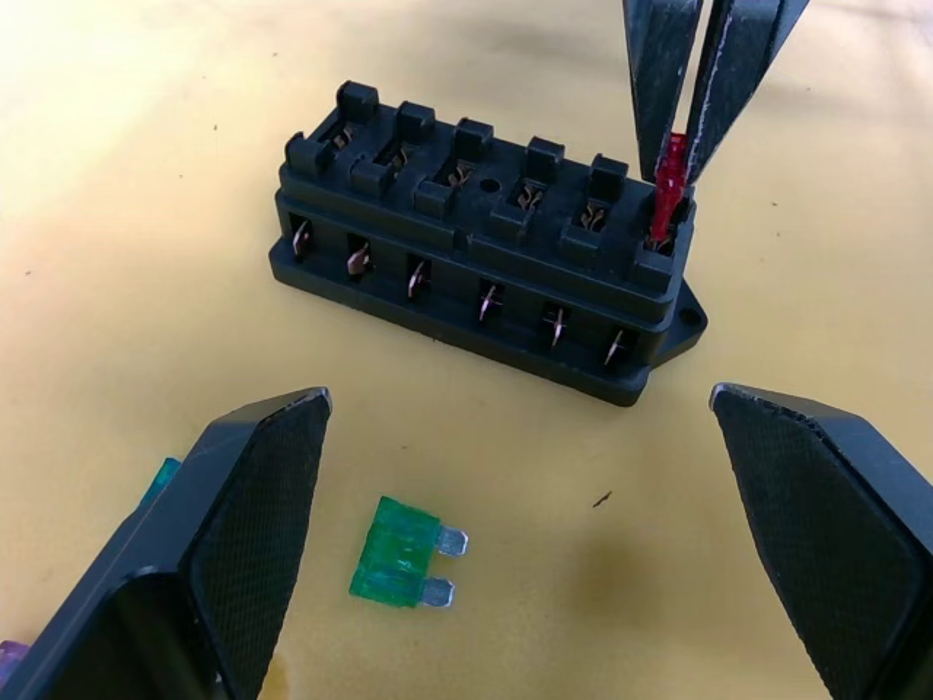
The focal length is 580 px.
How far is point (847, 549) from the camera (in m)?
0.07
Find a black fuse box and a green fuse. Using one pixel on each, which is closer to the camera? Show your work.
Black fuse box: at (481, 279), depth ≈ 13.1 cm
Green fuse: at (404, 551), depth ≈ 10.7 cm
Compare the depths: 10.7 < 13.1
Closer: green fuse
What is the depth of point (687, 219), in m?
0.12
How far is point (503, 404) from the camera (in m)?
0.13
